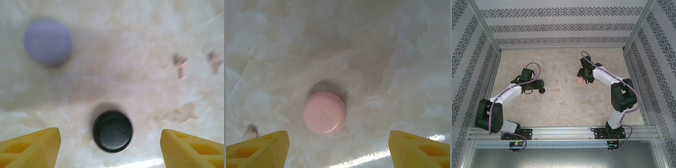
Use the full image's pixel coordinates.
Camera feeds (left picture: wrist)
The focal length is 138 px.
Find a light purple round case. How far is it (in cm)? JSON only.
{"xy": [48, 42], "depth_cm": 14.5}
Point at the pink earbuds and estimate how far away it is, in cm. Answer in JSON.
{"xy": [180, 64], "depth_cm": 20.2}
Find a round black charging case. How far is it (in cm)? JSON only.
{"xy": [112, 131], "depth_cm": 15.8}
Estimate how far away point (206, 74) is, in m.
0.22
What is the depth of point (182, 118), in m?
0.20
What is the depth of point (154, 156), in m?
0.19
